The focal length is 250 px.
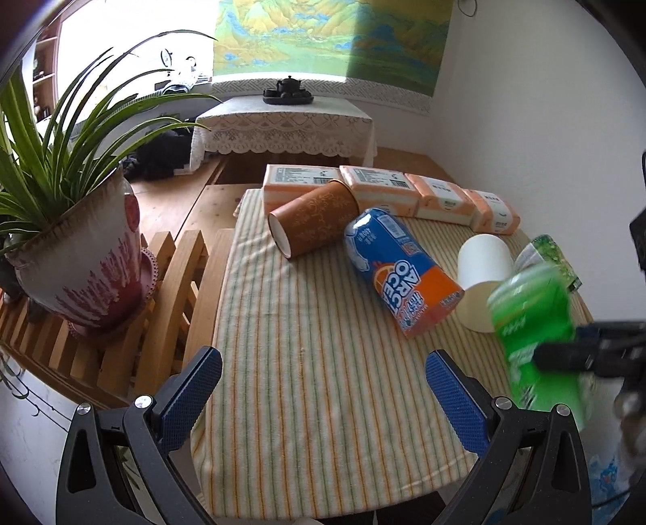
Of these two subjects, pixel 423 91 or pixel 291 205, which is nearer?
pixel 291 205

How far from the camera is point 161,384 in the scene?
18.2 cm

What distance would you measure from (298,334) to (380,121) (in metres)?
1.70

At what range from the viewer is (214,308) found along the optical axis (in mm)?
231

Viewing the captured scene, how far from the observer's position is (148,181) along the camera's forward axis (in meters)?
0.98

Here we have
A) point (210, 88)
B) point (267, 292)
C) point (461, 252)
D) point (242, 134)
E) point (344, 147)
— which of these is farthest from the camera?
point (210, 88)

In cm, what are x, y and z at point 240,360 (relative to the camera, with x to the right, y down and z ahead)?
(-6.9, 7.0, 18.8)

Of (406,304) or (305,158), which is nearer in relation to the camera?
(406,304)

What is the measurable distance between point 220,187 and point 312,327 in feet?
3.12

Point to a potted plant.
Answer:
[77,226]

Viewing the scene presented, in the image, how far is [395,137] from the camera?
153.3 cm

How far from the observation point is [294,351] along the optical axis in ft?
0.66

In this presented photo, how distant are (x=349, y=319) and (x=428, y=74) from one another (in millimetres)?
1810

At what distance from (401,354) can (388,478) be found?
0.11m

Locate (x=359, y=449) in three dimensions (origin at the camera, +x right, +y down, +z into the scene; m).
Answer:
(0.026, 0.129, 0.150)

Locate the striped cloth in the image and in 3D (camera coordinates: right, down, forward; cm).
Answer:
[323,343], at (-0.1, 5.9, 20.9)

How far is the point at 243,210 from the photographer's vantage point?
1.077 ft

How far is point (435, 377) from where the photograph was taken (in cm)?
10.0

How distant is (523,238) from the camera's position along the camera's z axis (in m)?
0.39
